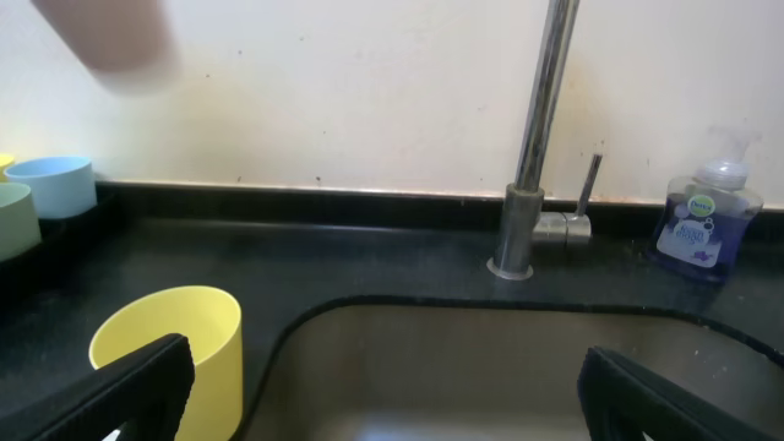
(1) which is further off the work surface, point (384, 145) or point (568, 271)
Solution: Point (384, 145)
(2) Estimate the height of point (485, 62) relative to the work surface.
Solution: 19.9 centimetres
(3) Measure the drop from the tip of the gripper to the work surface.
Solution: 17.4 centimetres
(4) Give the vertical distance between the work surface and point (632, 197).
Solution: 4.7 centimetres
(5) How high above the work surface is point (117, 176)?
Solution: 5.1 centimetres
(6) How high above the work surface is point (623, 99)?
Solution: 16.6 centimetres
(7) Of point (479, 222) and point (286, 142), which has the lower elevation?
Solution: Point (479, 222)
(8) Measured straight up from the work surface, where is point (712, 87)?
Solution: 18.2 centimetres
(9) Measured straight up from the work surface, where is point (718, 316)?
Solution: 0.0 centimetres
